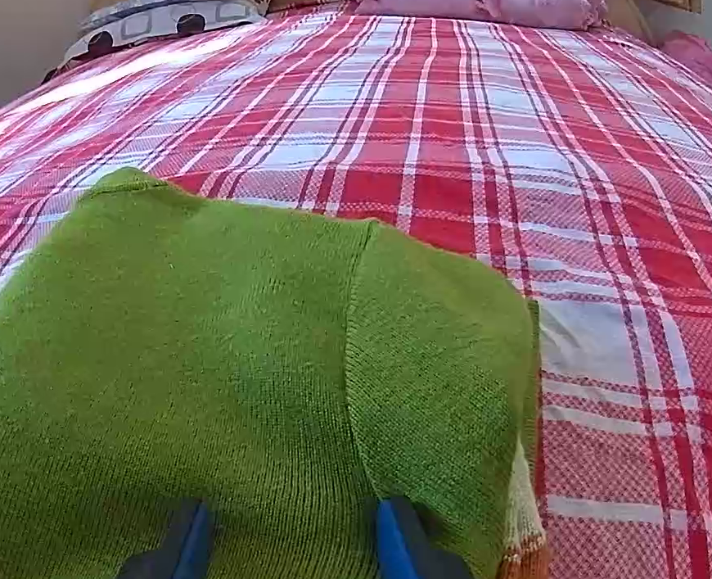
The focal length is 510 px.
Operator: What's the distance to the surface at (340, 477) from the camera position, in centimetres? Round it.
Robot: 11 cm or so.
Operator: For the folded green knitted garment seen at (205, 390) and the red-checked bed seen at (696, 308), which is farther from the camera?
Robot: The red-checked bed is further.
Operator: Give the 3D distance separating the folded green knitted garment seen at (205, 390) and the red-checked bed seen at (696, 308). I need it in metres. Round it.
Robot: I'd say 0.22 m.
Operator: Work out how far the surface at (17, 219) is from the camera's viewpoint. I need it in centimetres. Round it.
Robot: I'd say 34 cm.
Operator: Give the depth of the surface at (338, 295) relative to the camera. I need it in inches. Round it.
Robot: Around 6 in.
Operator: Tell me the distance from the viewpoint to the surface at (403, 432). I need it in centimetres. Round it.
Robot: Close to 11 cm.
